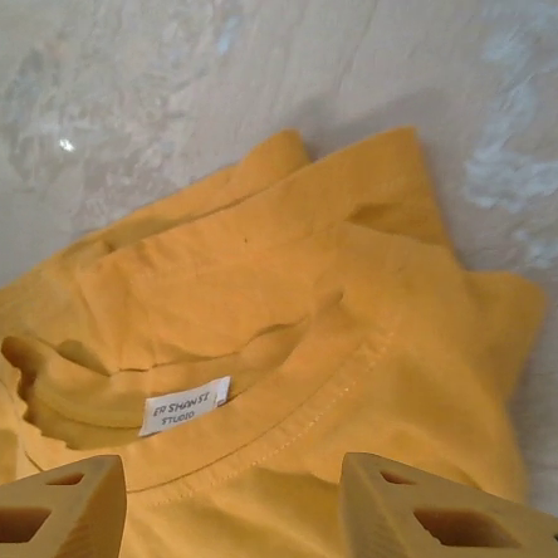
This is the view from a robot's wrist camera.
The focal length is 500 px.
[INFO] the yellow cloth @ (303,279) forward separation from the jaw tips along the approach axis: 8.5 cm
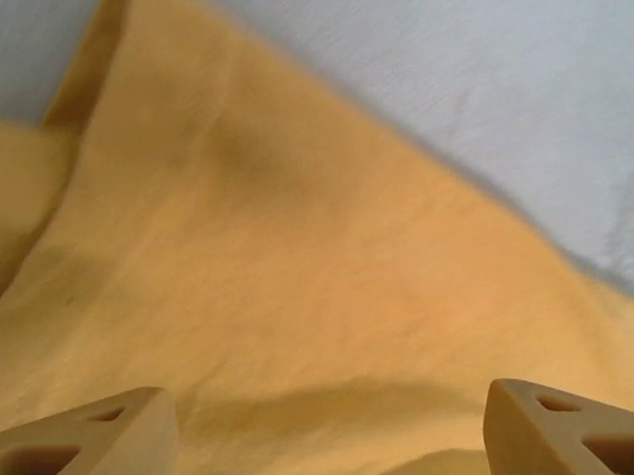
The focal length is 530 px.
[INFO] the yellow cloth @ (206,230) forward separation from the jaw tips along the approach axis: 3.5 cm
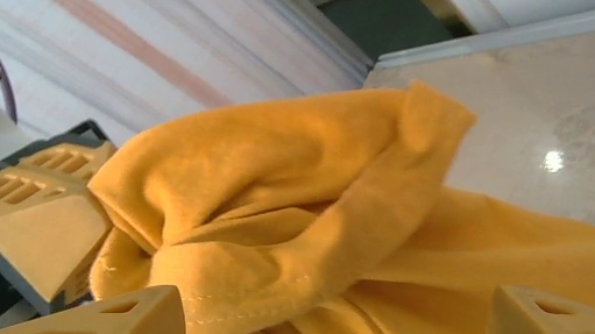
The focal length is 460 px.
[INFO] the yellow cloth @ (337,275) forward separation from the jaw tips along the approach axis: 2.7 cm
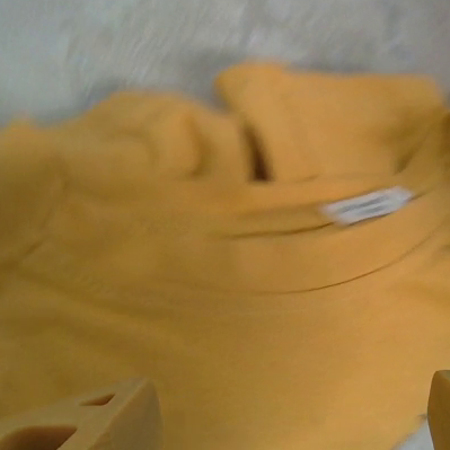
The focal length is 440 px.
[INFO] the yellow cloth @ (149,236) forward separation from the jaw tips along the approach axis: 6.5 cm
